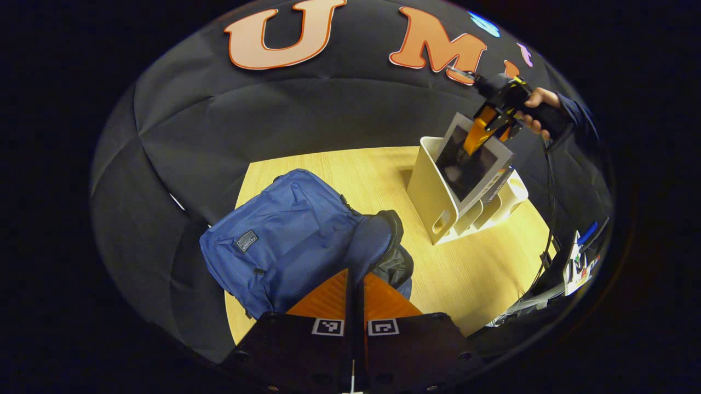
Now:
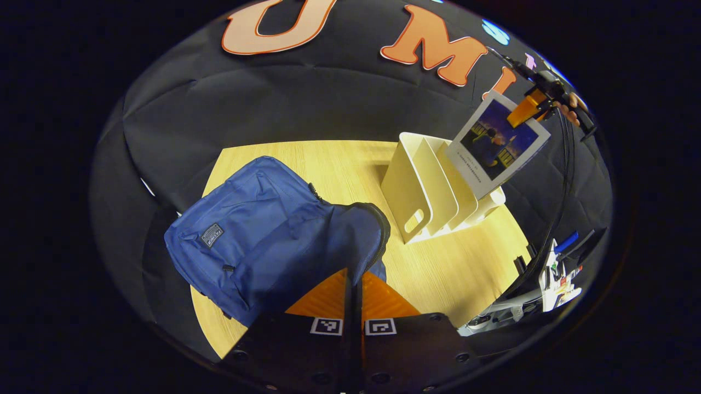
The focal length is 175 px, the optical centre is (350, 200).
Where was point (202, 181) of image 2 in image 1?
[233, 195]
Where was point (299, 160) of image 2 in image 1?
[325, 170]
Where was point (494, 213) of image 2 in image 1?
[518, 208]
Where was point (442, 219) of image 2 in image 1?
[467, 219]
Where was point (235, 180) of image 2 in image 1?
[271, 191]
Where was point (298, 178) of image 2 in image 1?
[331, 190]
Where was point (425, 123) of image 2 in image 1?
[443, 125]
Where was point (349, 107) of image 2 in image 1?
[368, 116]
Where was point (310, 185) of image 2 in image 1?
[341, 196]
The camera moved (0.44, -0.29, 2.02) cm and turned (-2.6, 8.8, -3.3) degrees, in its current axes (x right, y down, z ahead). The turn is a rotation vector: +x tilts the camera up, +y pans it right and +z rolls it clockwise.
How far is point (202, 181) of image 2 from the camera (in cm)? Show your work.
In image 1: (233, 195)
Lens distortion: too large to triangulate
Depth ≈ 45.8 cm
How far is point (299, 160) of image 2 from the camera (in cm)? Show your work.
In image 1: (325, 170)
Lens distortion: too large to triangulate
Depth ≈ 51.1 cm
